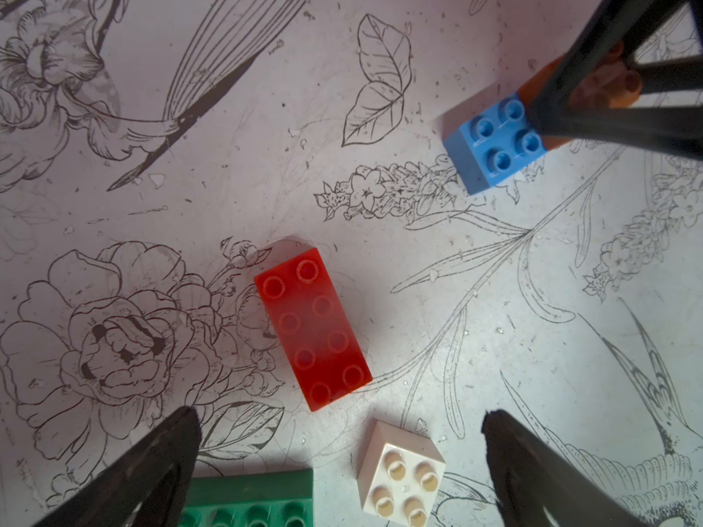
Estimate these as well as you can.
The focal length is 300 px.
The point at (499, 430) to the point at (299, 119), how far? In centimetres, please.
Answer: 14.9
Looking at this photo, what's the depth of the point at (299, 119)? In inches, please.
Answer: 6.0
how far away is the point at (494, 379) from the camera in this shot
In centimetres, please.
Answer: 16.4
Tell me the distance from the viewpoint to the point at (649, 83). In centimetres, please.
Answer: 12.5
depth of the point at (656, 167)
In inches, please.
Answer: 6.7
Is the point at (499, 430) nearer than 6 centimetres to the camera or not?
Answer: no
